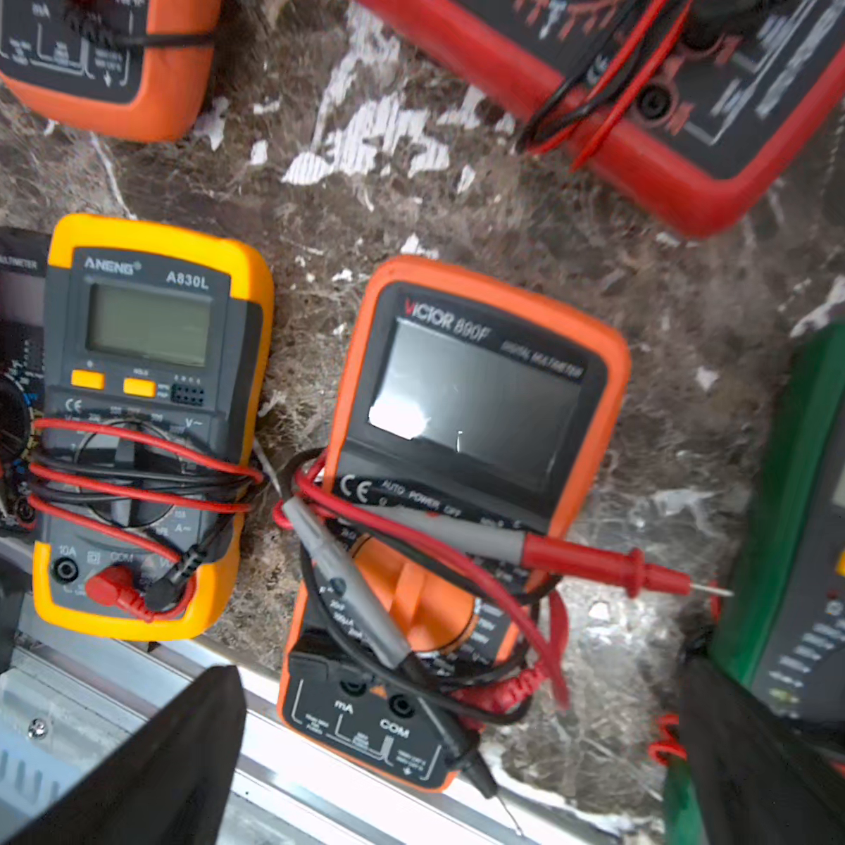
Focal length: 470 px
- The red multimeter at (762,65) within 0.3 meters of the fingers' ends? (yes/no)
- Yes.
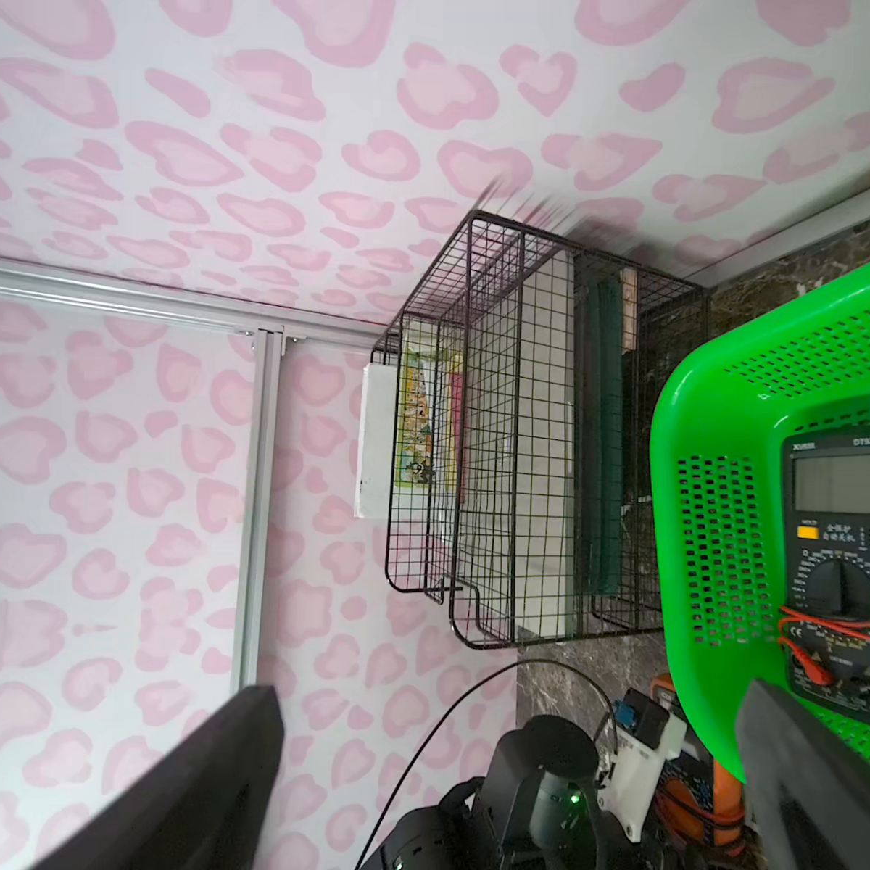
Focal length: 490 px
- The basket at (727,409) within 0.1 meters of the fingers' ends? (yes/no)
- No.
